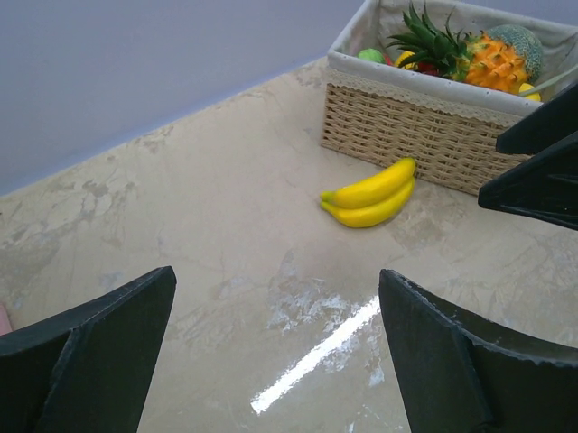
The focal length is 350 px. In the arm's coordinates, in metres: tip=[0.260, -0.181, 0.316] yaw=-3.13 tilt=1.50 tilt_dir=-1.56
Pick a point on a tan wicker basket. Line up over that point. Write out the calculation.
Tan wicker basket: at (388, 113)
Going straight down, the gripper lands at: (284, 409)
Offset right in the image ~ 0.154 m
Offset up in the image ~ 0.376 m
Image right, in the arm's axes = (cos(yaw), sin(yaw)) = (cos(-3.13), sin(-3.13)) = (-1.000, -0.012)
Image up, in the arm's axes = (-sin(yaw), cos(yaw)) = (0.012, -1.000)
Move = offset right * image right + offset up * image up = 0.154 * (-1.000, -0.012) + 0.376 * (0.012, -1.000) = (-0.149, -0.378) m
New position = tip + move = (0.260, -0.181) + (-0.149, -0.378) = (0.111, -0.559) m
Distance to move = sqrt((-0.149)**2 + (-0.378)**2) = 0.406 m
Lined up before moving (within 0.02 m)? 0.406 >= 0.02, so no
